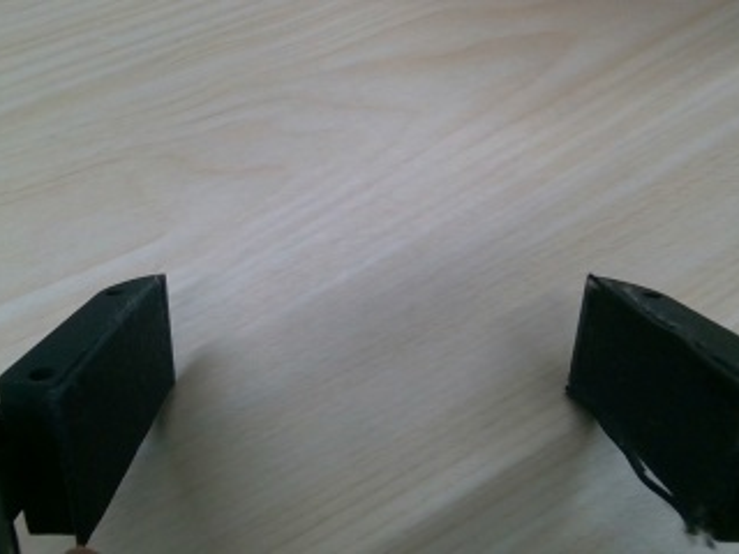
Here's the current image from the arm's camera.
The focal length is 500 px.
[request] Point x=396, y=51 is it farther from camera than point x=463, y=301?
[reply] yes
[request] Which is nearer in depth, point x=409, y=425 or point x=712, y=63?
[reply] It's point x=409, y=425.
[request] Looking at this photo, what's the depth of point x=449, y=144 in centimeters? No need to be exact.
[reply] That's 13 cm.
